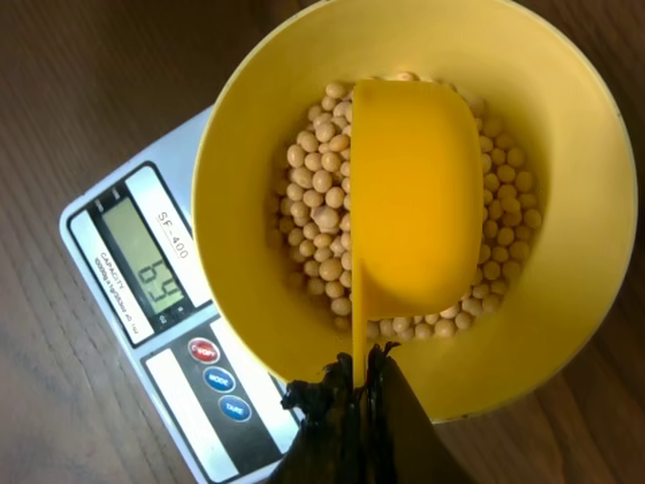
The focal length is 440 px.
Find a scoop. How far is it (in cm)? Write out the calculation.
Pixel: (414, 148)
Opposite edges: (352, 232), (480, 232)
Span in the image = 480 - 352 = 128 px
Actual span ~ 2.9 cm
Depth = focal length * actual span / span in the image = 440 * 2.9 / 128 = 10.0 cm
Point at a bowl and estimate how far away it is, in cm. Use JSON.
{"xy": [480, 45], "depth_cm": 12.6}
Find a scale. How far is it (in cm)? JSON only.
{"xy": [214, 391], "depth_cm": 19.1}
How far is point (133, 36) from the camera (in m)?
0.21
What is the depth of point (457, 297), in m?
0.10
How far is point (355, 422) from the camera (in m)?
0.07
